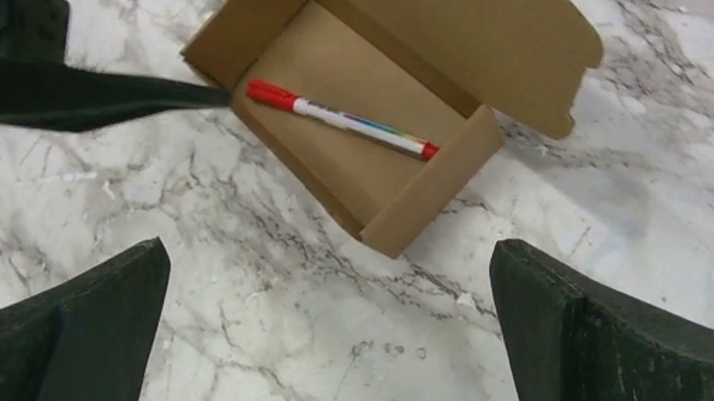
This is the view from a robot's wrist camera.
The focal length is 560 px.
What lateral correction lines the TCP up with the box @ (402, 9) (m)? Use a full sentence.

Measured sideways from the fingers, the position of the box @ (402, 9) is 0.034 m right.

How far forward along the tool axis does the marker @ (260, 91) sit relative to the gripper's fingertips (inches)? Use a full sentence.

The approach depth from the fingertips to the marker @ (260, 91) is about 8.1 in.

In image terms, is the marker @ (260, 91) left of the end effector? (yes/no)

yes

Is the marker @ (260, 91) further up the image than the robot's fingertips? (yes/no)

Yes.

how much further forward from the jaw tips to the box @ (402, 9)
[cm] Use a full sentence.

The approach-axis offset between the TCP and the box @ (402, 9) is 16.1 cm.

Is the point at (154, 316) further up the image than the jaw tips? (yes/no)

No.

